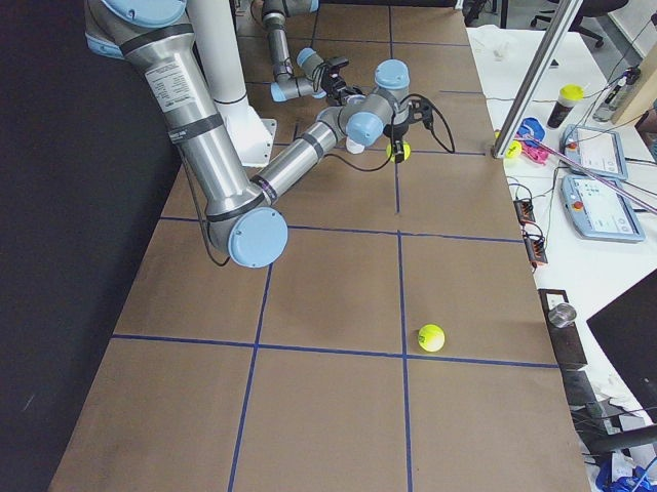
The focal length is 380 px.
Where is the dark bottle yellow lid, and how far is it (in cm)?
(570, 93), 156.2 cm
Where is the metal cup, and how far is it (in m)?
(559, 316), 1.080 m
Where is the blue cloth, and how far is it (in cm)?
(531, 130), 167.9 cm
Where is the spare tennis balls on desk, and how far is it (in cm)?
(515, 149), 154.7 cm
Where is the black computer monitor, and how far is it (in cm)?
(626, 330), 88.4 cm
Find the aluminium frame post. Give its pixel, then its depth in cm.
(563, 18), 102.0 cm
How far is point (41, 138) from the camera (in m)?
0.820
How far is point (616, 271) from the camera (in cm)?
127.6
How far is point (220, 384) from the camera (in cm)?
96.6
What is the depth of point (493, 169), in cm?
140.6
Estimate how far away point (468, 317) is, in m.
1.073
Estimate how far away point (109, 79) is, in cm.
104.3
